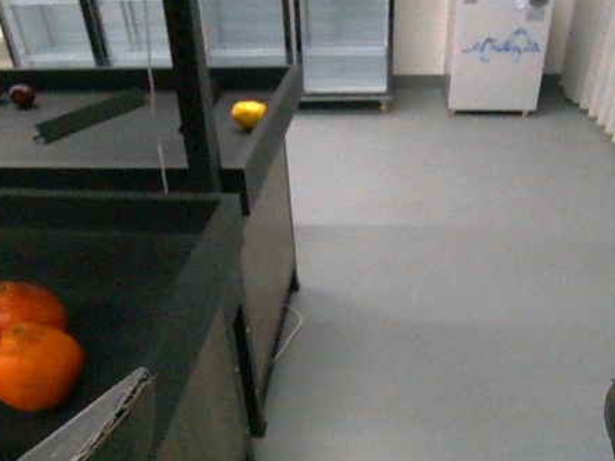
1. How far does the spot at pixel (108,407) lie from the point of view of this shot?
Around 85 mm.
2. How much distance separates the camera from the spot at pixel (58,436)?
I'd say 79 mm.
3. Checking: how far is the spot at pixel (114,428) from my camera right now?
It's about 82 mm away.
